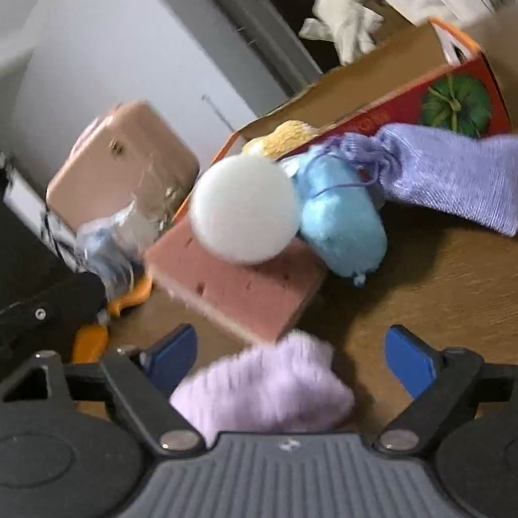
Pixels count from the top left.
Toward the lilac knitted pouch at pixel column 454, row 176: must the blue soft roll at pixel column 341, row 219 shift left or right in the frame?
right
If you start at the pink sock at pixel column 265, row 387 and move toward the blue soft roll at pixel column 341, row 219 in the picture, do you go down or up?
up
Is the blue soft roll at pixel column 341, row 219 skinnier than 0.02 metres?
no
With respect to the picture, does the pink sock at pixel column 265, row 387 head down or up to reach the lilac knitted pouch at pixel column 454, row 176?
up
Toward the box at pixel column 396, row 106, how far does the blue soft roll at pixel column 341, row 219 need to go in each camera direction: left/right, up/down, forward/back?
right: 0.050 metres; up: 0.087 metres; forward: 0.058 metres
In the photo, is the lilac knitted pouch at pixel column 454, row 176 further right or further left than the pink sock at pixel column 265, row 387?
right
